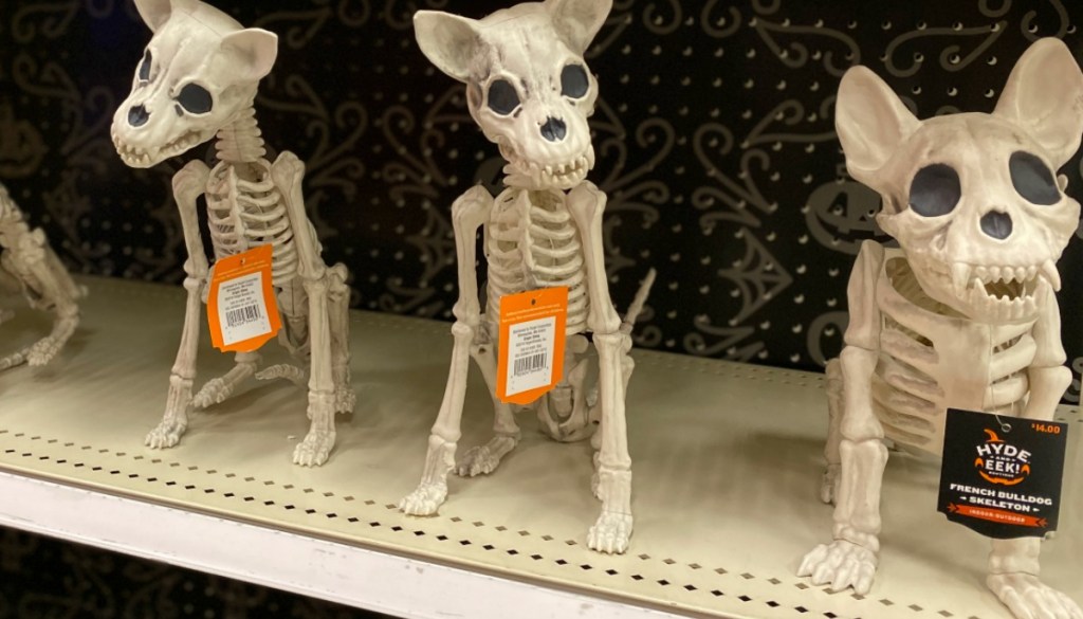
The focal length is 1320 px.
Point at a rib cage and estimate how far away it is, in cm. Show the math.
Pixel: (923, 364)
Edges: (881, 349), (1026, 395)
Apparent span = sqrt((1026 - 881)^2 + (395 - 349)^2) = 152 px
Actual span ≈ 10.1 cm
Depth = focal length * actual span / apparent span = 1320 * 10.1 / 152 = 87.7 cm
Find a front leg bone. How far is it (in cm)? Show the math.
Pixel: (606, 381)
Edges: (587, 182), (617, 553)
Apparent span = sqrt((617 - 587)^2 + (553 - 182)^2) = 372 px
Actual span ≈ 26.1 cm
Depth = focal length * actual span / apparent span = 1320 * 26.1 / 372 = 92.6 cm
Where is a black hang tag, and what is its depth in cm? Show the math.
Pixel: (1002, 474)
Edges: (946, 425), (1056, 521)
Apparent span = sqrt((1056 - 946)^2 + (521 - 425)^2) = 146 px
Actual span ≈ 9.1 cm
Depth = focal length * actual span / apparent span = 1320 * 9.1 / 146 = 82.3 cm
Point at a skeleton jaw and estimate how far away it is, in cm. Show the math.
Pixel: (997, 289)
Edges: (939, 285), (1059, 289)
Apparent span = sqrt((1059 - 939)^2 + (289 - 285)^2) = 120 px
Actual span ≈ 7.2 cm
Depth = focal length * actual span / apparent span = 1320 * 7.2 / 120 = 79.2 cm
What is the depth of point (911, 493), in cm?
99.4
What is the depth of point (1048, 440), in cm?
81.5
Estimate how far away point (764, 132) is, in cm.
117.0
